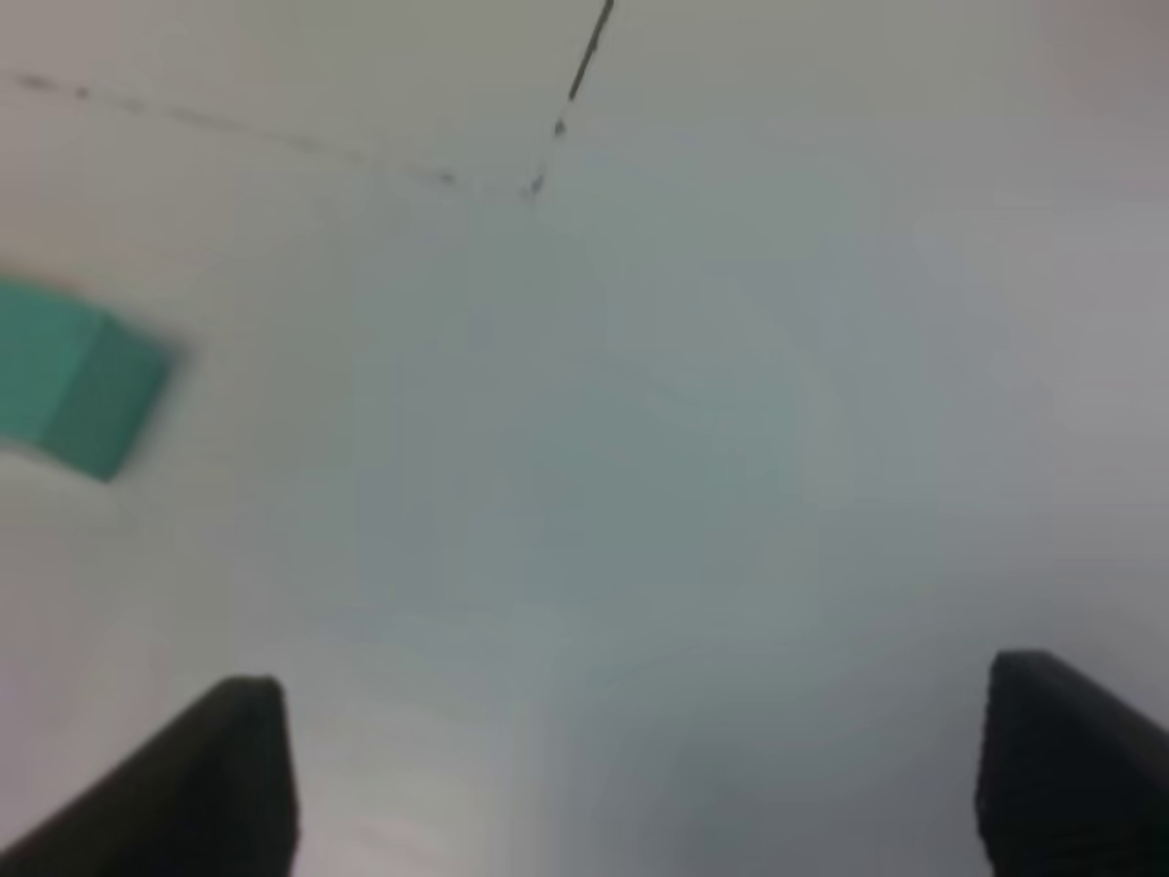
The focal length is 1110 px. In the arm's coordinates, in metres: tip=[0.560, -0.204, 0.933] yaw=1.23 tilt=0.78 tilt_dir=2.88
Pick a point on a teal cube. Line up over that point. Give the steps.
Teal cube: pixel (79, 382)
Where the gripper would land: (621, 811)
Error right in the image ≈ -0.137 m
Error up in the image ≈ 0.104 m
Image right, in the arm's axes = (cos(yaw), sin(yaw)) = (cos(1.23), sin(1.23)) = (0.334, 0.942)
Image up, in the arm's axes = (-sin(yaw), cos(yaw)) = (-0.942, 0.334)
Move = error right × image right + error up × image up = -0.137 × (0.334, 0.942) + 0.104 × (-0.942, 0.334) = (-0.144, -0.094) m
Target = tip + move = (0.560, -0.204) + (-0.144, -0.094) = (0.416, -0.298) m
Distance to move = √((-0.144)² + (-0.094)²) = 0.172 m
Lined up already (within 0.02 m)? 0.172 ≥ 0.02, so no
